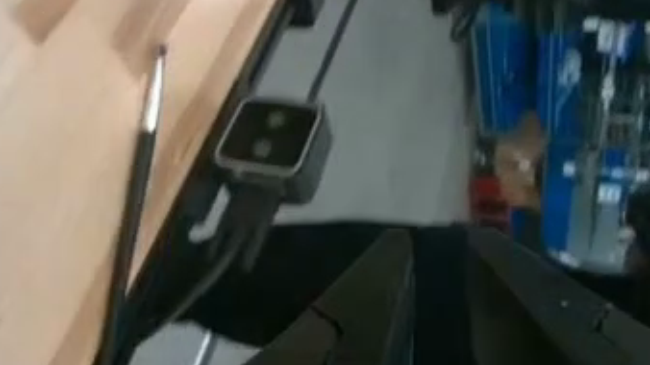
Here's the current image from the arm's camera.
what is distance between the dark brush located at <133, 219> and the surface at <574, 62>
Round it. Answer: approximately 502 centimetres
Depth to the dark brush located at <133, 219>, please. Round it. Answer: approximately 26 centimetres
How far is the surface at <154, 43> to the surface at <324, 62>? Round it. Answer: approximately 234 centimetres
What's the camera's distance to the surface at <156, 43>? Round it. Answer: approximately 27 centimetres
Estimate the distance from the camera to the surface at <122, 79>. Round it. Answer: approximately 25 centimetres
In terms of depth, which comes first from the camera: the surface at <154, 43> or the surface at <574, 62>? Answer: the surface at <154, 43>
